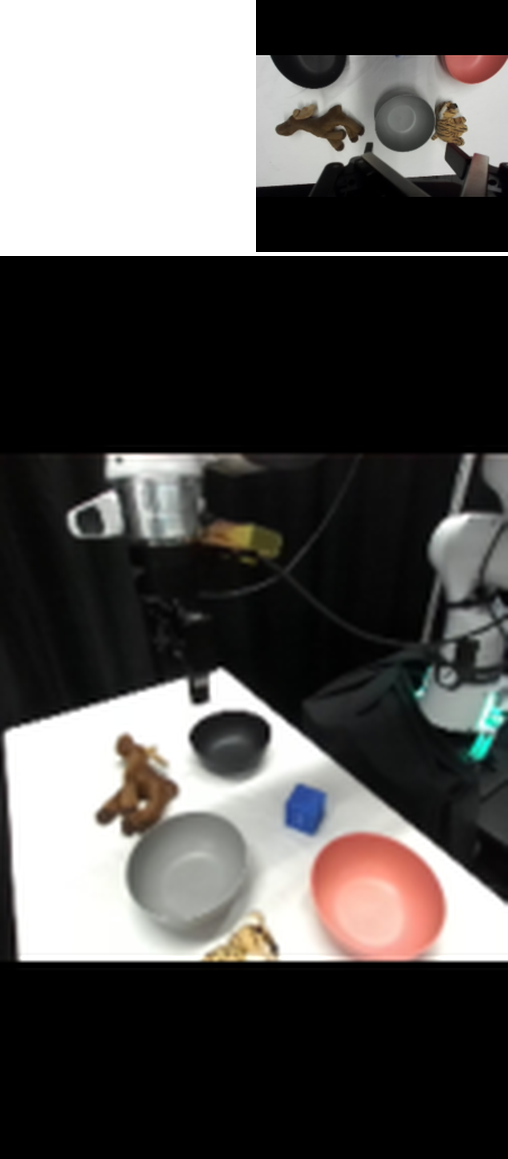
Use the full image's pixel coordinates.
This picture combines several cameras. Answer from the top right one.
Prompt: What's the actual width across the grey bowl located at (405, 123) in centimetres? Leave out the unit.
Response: 17.3

